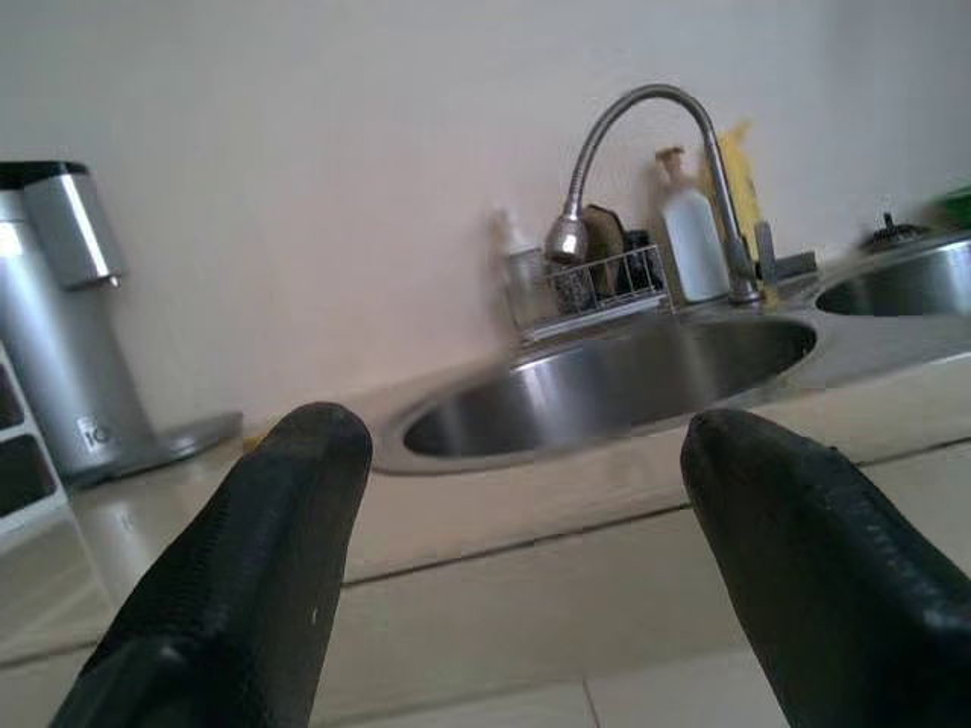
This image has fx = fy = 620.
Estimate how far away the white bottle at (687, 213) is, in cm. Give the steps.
True size ≈ 18.7 cm
Endpoints: (670, 147), (709, 297)
Size in pixels = sqrt((709 - 670)^2 + (297 - 147)^2) = 155 px
Distance from the camera = focal length * true size / size in pixels = 620 * 18.7 / 155 = 74.8 cm
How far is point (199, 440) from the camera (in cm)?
78.1
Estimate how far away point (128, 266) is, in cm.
87.4
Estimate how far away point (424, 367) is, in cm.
87.7
